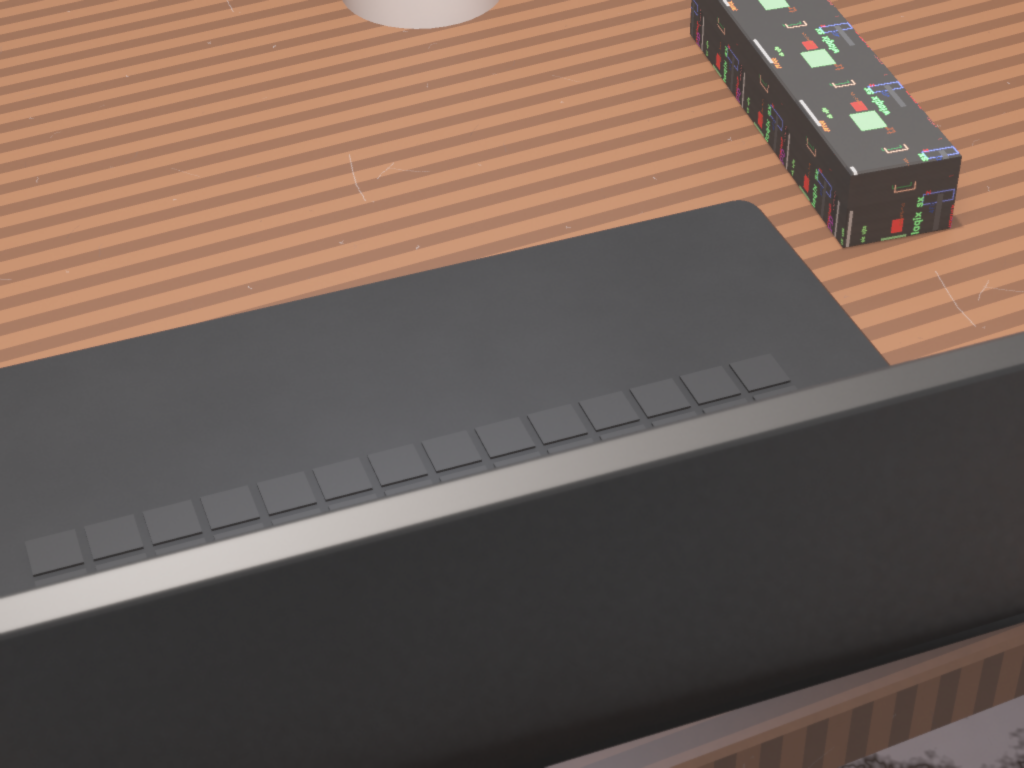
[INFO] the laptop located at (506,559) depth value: 0.38 m
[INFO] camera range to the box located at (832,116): 0.76 m
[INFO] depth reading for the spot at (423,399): 0.66 m
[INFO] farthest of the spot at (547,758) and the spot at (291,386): the spot at (291,386)
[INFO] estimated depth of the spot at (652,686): 0.51 m
